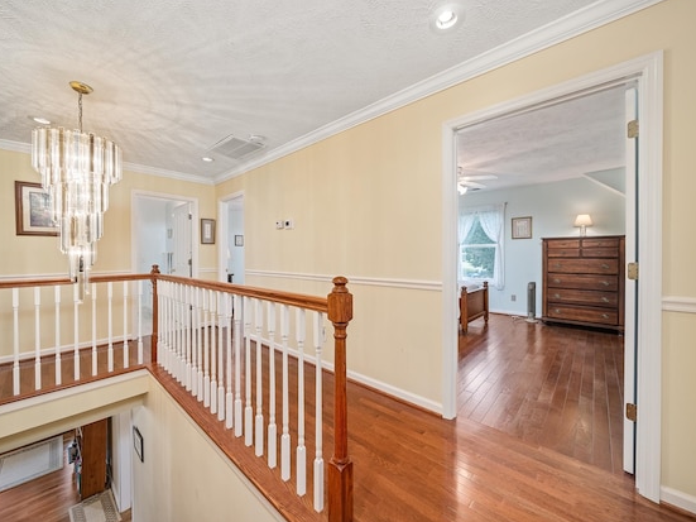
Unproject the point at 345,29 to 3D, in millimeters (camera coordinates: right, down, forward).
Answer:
(-16, -1351, 1714)

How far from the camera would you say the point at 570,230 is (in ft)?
17.4

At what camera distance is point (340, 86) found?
230cm

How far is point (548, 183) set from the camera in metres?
5.49

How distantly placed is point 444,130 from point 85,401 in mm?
3713

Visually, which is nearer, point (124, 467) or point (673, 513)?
point (673, 513)

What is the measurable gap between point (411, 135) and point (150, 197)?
3.91 meters

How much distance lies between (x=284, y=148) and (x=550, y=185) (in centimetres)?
490

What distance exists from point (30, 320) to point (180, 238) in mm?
2116

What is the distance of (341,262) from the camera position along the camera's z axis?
295 cm

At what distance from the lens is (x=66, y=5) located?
4.93 ft

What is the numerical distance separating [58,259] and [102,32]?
10.2 feet

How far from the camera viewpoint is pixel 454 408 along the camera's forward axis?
7.20 ft

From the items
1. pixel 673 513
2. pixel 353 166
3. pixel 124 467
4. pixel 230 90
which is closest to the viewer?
pixel 673 513

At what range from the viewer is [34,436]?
8.02 ft

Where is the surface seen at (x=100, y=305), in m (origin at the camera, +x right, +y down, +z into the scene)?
(-3.21, 0.57, 3.81)

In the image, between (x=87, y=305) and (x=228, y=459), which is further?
(x=87, y=305)

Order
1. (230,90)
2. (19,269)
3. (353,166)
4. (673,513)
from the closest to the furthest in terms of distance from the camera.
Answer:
(673,513) → (230,90) → (353,166) → (19,269)

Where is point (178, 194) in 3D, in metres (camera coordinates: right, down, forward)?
(-2.61, -1.04, 4.53)

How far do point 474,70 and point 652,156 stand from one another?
3.76 feet

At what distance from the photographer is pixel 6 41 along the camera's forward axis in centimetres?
173

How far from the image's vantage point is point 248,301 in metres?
1.76
